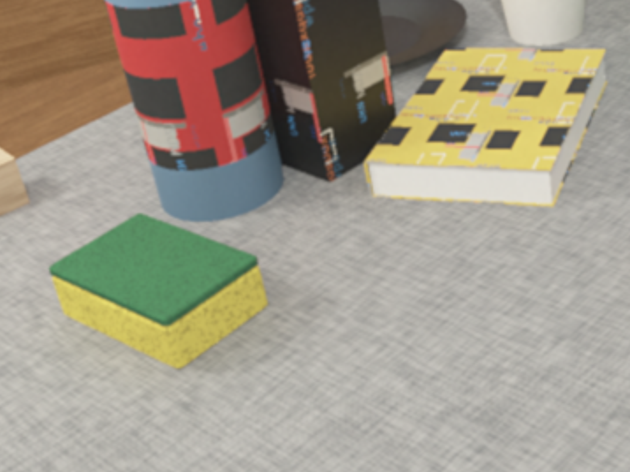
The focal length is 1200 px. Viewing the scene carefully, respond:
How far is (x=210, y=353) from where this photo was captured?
2.268 ft

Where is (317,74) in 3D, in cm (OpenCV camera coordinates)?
(0.2, -10.8, 80.1)

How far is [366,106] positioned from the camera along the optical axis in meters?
0.84

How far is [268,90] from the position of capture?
841 mm

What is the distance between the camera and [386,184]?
0.80 m

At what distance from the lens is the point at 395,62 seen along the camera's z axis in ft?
3.16

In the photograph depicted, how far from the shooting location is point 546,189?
2.482ft

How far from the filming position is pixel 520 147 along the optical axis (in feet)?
2.55

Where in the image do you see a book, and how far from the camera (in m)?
(490, 127), 0.809 m

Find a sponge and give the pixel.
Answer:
(159, 287)

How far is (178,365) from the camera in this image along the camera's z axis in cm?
68.0

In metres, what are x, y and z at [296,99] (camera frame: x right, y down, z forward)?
(-0.013, -0.093, 0.820)

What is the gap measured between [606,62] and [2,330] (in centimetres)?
49.5
